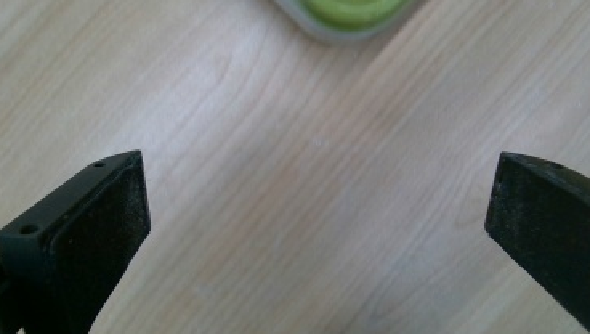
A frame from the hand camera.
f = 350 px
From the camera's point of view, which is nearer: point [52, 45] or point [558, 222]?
point [558, 222]

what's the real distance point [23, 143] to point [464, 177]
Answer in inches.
about 7.9 inches

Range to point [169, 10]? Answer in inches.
about 5.7 inches

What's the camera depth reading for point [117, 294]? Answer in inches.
about 6.4 inches

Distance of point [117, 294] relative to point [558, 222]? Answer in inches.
about 6.7 inches

